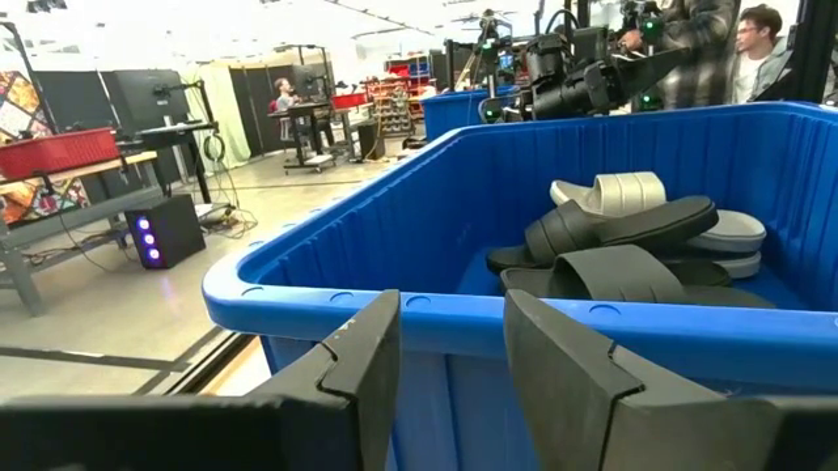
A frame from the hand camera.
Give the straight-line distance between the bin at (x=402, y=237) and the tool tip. 335mm
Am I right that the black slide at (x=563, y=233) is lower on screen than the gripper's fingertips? no
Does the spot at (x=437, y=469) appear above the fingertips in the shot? no
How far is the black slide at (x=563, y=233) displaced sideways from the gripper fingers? 147mm right
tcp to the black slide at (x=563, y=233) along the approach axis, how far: 352mm
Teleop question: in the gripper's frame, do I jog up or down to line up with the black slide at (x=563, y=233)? down
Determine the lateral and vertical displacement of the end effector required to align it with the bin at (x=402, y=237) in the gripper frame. 31mm left and 94mm down
